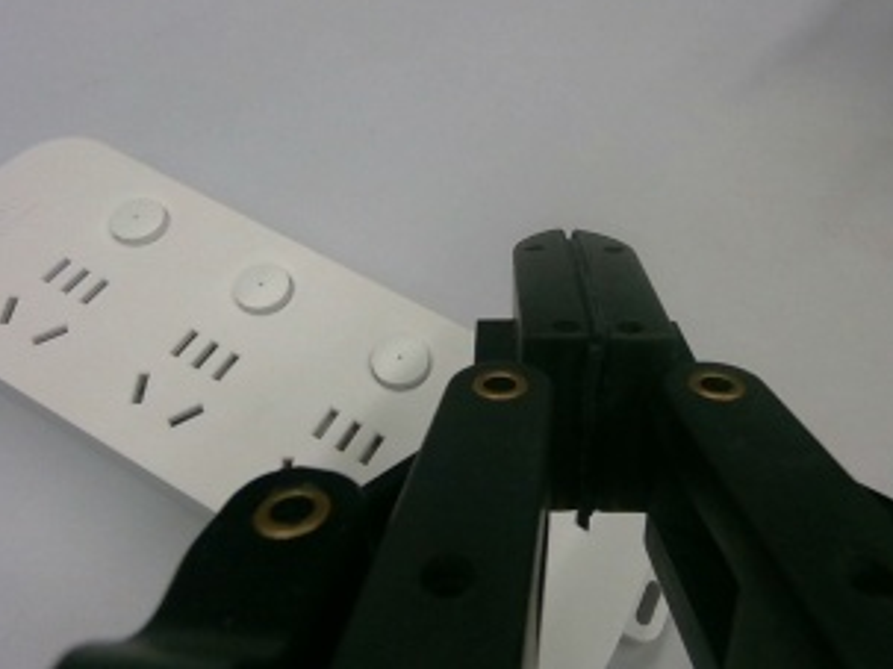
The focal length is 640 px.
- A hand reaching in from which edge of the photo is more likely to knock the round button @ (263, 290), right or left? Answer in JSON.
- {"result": "left"}
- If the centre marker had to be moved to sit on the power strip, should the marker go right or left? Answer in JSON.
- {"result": "left"}
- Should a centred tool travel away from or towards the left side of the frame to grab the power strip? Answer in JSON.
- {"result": "towards"}
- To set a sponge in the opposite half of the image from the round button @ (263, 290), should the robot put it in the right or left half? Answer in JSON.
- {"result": "right"}
